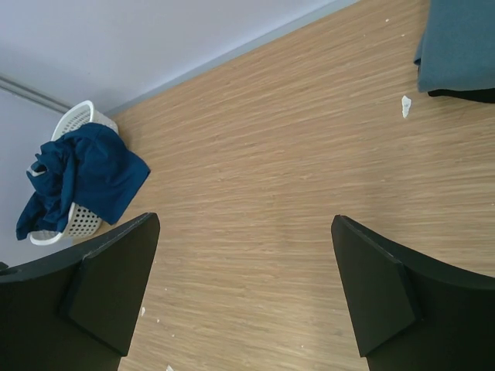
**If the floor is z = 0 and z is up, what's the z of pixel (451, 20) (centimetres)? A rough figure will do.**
11 centimetres

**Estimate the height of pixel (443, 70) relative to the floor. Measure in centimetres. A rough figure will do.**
11 centimetres

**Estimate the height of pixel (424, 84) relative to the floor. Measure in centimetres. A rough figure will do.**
10 centimetres

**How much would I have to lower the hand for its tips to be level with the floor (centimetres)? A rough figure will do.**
24 centimetres

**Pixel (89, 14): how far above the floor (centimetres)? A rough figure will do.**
20 centimetres

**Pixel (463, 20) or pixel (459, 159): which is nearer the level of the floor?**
pixel (459, 159)

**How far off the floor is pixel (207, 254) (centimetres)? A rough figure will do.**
0 centimetres

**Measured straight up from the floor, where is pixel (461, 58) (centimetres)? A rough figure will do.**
11 centimetres

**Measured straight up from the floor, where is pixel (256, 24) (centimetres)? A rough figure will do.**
2 centimetres

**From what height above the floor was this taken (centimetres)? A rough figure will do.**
36 centimetres

